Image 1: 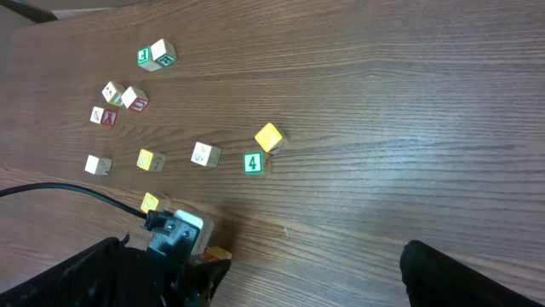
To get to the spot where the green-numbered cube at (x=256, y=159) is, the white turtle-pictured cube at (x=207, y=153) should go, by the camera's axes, 7.5 cm right, 0.8 cm down and 3.5 cm back.
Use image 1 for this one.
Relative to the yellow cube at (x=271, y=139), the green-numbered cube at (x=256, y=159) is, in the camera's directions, 2.0 cm left, 2.6 cm down and 0.5 cm forward.
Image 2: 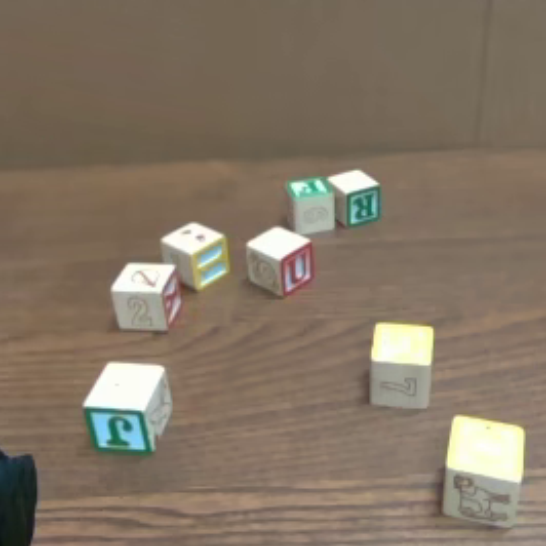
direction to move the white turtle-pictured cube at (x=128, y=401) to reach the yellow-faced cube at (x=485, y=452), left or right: right
